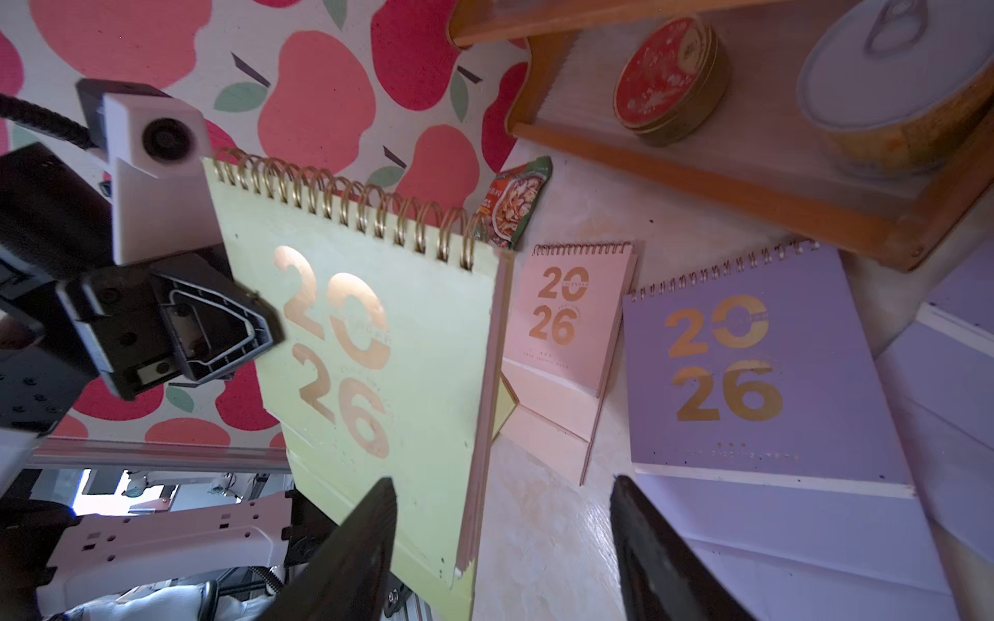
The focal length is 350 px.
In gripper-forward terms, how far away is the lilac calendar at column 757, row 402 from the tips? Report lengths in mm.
114 millimetres
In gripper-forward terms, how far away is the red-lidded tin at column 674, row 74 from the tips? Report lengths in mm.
296 millimetres
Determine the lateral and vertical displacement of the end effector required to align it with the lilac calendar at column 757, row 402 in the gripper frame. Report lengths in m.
right by 0.167 metres and down by 0.069 metres
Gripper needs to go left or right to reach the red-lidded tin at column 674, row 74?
right
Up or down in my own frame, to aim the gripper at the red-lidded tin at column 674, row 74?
up
